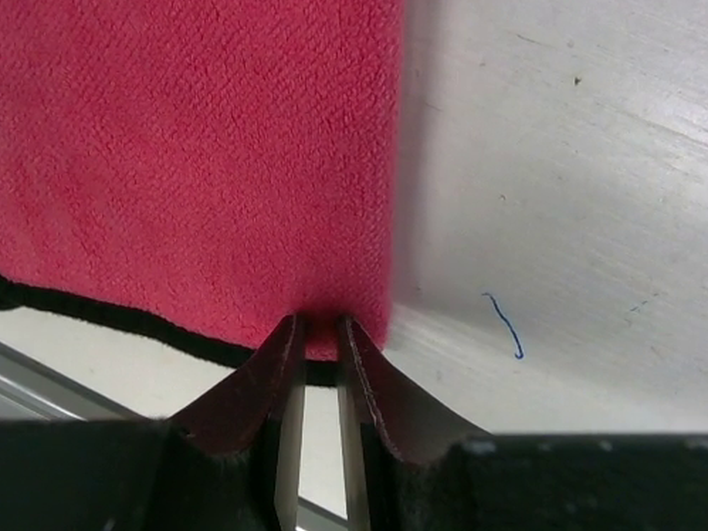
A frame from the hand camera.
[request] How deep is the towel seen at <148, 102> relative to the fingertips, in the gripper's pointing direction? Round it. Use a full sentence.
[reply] Counting only the direction the gripper points, the towel seen at <148, 102> is ahead of the jaw tips by 4 centimetres.
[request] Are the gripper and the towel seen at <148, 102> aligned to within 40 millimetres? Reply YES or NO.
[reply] NO
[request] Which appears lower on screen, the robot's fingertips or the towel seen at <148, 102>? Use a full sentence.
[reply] In the frame, the robot's fingertips appear lower than the towel seen at <148, 102>.
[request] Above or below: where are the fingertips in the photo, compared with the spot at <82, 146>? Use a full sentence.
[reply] The fingertips appear below the spot at <82, 146> in the photo.
